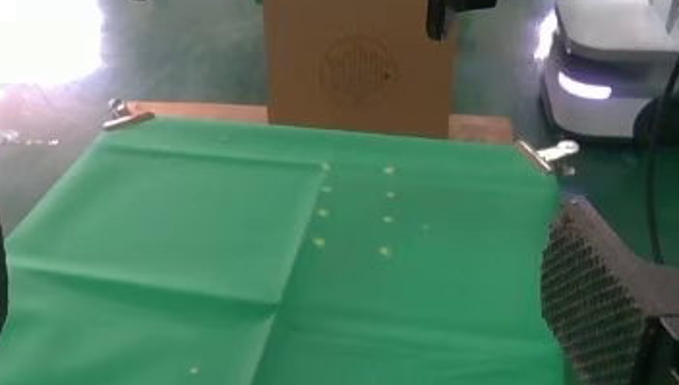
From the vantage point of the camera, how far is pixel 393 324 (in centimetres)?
83.7

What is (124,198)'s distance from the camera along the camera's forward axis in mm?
947

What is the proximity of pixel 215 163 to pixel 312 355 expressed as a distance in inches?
13.09

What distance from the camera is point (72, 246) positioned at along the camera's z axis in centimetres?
86.6

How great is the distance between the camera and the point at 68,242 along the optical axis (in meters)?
0.87

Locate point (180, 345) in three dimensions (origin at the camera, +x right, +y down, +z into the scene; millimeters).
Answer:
(-149, 143, 774)

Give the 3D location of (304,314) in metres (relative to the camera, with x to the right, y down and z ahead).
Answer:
(-0.037, 0.119, 0.830)

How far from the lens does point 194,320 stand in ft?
2.63

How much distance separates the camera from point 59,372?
72.6cm

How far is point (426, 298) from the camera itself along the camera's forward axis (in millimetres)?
873

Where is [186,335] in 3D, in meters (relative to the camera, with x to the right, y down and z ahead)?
(-0.146, 0.135, 0.785)

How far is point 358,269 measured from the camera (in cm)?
89.7

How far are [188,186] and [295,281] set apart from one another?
0.655ft

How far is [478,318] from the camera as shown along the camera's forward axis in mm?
861
